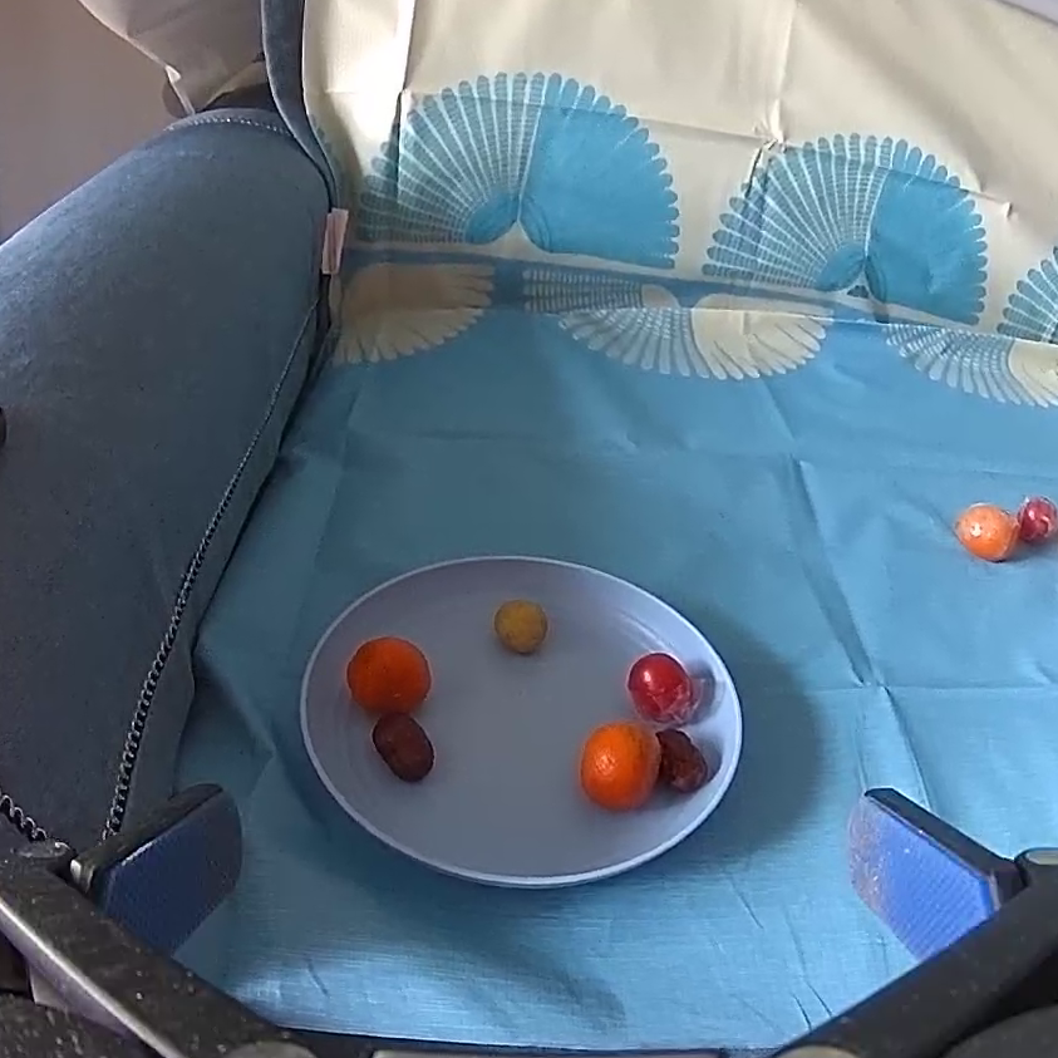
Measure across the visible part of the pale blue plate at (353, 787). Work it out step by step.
True size: about 19.8 cm
Opposite edges: (300, 722), (744, 722)
Size in the image = 744 - 300 = 444 px
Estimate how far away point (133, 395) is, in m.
0.401
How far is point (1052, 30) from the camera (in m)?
0.652
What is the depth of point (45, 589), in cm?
30.8
